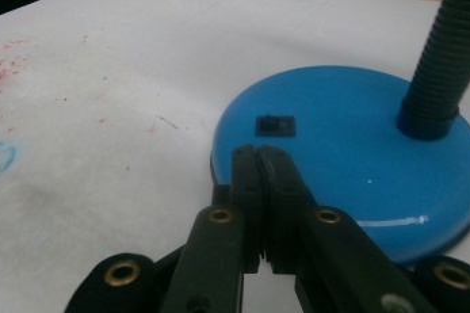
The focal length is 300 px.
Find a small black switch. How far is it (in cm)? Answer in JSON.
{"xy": [275, 125], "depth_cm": 15.9}
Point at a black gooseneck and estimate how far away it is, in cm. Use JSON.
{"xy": [453, 60], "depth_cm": 11.7}
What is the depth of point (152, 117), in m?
0.219
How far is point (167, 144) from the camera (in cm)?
19.8
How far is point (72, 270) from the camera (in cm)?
14.2
